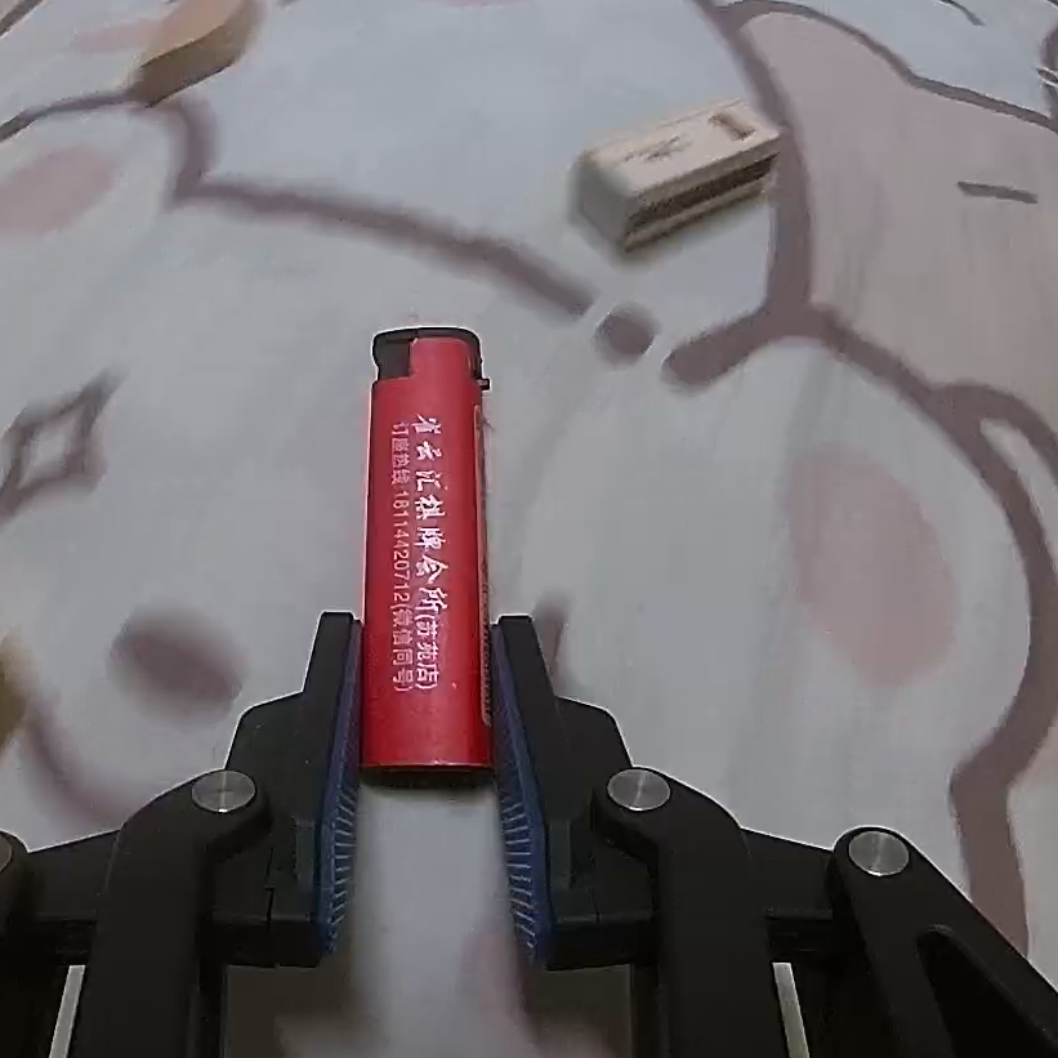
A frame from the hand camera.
need width of the red lighter
Round it.
approx. 2 cm

Measure the straight-line distance from the red lighter at 422,566 to the small pale wooden box at 644,182. Round it.
approx. 10 cm

Work out how far the red lighter is from the camera's viewpoint. Round it.
approx. 12 cm

